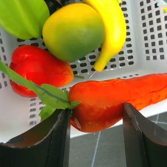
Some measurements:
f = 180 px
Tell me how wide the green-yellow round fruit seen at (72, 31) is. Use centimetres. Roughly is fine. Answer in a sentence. Width-wise, the green-yellow round fruit seen at (72, 31) comes in at 7 centimetres.
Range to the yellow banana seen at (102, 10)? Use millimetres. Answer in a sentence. From the lens, the yellow banana seen at (102, 10) is about 234 millimetres away.
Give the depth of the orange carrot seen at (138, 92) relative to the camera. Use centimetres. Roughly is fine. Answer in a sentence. The distance from the camera to the orange carrot seen at (138, 92) is 15 centimetres.
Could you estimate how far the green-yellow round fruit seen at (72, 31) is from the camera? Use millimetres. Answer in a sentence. The distance between the lens and the green-yellow round fruit seen at (72, 31) is 191 millimetres.
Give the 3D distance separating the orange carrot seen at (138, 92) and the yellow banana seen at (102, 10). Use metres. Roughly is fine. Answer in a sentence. The segment joining the orange carrot seen at (138, 92) and the yellow banana seen at (102, 10) has a length of 0.14 metres.
